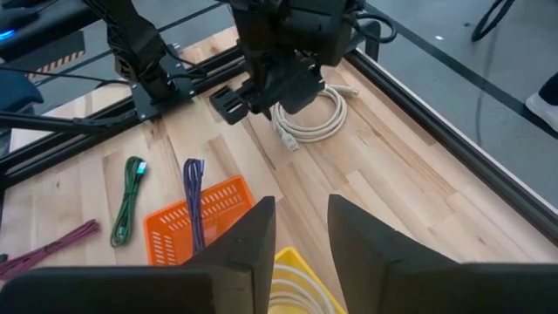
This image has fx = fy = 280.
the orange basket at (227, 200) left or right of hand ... Left
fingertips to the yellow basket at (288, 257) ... 24.8 cm
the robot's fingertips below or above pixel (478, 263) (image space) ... Above
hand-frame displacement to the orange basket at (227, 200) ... Left by 8.5 cm, then down by 15.3 cm, then forward by 28.3 cm
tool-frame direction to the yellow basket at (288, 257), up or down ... Down
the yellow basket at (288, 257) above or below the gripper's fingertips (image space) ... Below
